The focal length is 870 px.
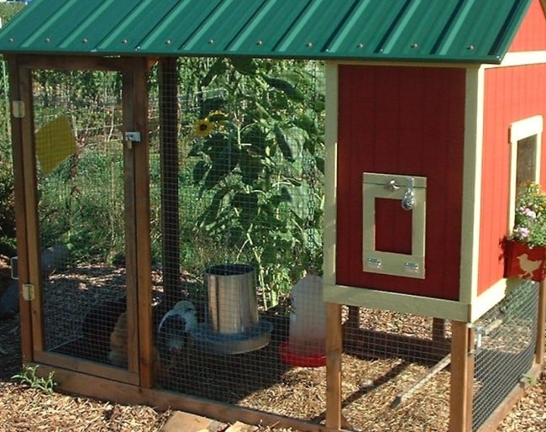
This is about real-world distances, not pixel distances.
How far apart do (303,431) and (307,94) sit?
6.72 feet

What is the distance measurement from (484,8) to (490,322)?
1.58 metres

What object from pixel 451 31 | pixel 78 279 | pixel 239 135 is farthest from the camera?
pixel 78 279

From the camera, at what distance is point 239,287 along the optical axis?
4.87 m

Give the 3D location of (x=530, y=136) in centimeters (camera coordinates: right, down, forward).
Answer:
(131, -40, 435)

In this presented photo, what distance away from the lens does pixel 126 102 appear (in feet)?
14.6

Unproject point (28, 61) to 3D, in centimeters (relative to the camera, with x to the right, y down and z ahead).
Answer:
(-131, -83, 467)

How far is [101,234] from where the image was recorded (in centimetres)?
590

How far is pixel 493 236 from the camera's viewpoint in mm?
3797

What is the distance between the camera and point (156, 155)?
530cm

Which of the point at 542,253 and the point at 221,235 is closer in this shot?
the point at 542,253

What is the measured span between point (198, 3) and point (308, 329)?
1895mm

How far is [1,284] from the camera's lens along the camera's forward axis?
672 centimetres

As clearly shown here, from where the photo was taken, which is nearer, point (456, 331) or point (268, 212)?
point (456, 331)

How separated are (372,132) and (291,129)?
1.33 meters

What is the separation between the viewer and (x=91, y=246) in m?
6.01

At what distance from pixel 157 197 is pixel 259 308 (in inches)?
39.6

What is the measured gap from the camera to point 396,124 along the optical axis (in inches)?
144

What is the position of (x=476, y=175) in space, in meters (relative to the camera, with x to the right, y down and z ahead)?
(0.83, -0.17, 3.50)

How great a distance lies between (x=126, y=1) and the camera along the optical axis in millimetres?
4546

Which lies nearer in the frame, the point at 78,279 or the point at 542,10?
the point at 542,10

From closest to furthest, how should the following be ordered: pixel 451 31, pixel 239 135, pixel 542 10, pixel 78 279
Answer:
1. pixel 451 31
2. pixel 542 10
3. pixel 239 135
4. pixel 78 279

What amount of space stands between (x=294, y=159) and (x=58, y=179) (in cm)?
140
